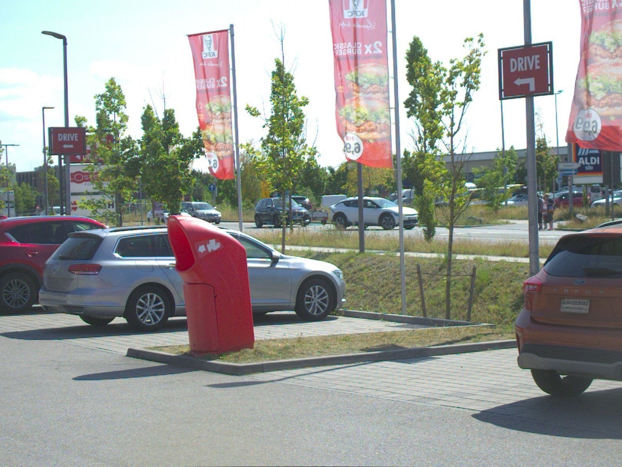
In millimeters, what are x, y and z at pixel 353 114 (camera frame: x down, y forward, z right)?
(-2587, 29276, 946)

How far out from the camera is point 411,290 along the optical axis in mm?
31952

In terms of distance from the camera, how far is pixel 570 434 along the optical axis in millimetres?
9495

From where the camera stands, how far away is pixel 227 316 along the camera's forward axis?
14.0m

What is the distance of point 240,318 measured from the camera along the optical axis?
1411 cm

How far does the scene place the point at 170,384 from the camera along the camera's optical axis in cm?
1262

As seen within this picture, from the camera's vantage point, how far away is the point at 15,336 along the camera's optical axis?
18.2 metres

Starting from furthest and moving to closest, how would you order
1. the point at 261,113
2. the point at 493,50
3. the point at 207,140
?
the point at 207,140 → the point at 261,113 → the point at 493,50

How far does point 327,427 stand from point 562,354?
6.37 ft

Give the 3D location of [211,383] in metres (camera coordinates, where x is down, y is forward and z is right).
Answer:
(1.42, 12.71, -0.95)

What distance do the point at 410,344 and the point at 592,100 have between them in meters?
9.34

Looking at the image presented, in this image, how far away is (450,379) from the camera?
12740mm

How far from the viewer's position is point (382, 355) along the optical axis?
14.3 meters

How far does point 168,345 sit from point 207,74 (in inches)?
799

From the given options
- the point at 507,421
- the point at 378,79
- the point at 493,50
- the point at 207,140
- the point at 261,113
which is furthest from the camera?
the point at 207,140

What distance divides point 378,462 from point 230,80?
1099 inches

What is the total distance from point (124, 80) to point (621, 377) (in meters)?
34.5

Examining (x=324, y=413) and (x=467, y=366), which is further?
(x=467, y=366)

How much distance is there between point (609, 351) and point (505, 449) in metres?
1.50

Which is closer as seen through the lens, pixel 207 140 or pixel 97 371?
pixel 97 371

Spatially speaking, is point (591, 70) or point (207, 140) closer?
point (591, 70)

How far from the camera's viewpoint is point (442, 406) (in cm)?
1100

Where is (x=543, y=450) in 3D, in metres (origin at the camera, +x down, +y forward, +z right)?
(1.44, 8.91, 1.55)
